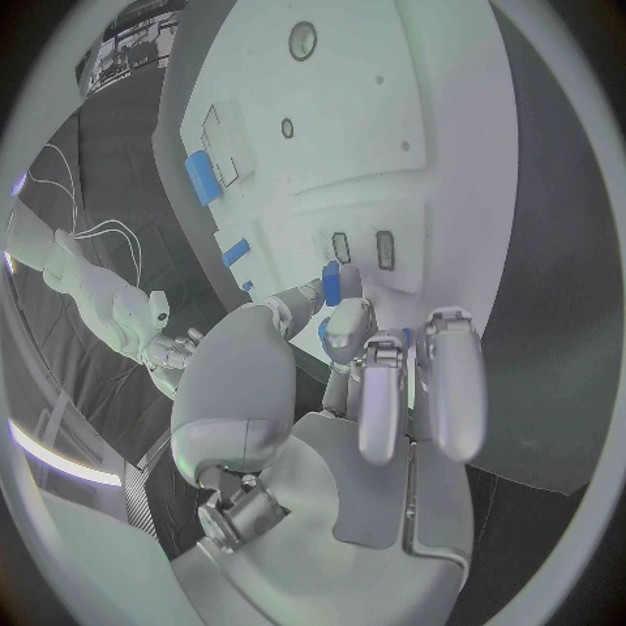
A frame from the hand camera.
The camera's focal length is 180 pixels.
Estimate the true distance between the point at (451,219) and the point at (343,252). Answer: About 3.2 inches.
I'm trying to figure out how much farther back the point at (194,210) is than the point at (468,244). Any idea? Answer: It's 10.4 inches deeper.
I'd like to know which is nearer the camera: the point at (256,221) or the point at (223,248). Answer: Looks like the point at (256,221).
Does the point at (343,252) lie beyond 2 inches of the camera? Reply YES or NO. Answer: YES
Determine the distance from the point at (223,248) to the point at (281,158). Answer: Straight line: 8.4 inches.
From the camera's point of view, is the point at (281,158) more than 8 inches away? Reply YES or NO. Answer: NO
